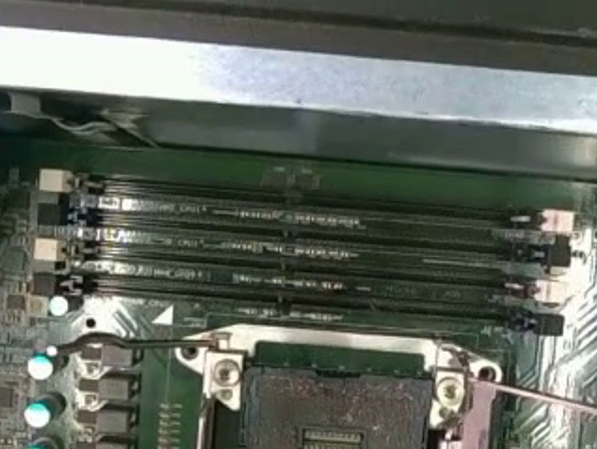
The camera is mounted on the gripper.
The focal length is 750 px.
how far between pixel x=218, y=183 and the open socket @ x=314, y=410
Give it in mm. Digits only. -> 77
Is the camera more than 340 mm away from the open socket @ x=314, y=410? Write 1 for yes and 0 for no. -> 0
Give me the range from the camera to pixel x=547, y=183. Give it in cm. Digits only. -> 23.4
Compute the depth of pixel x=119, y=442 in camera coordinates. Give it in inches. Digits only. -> 9.1
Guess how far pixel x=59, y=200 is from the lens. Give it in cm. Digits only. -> 22.5
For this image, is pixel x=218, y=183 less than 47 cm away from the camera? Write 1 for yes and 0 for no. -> 1
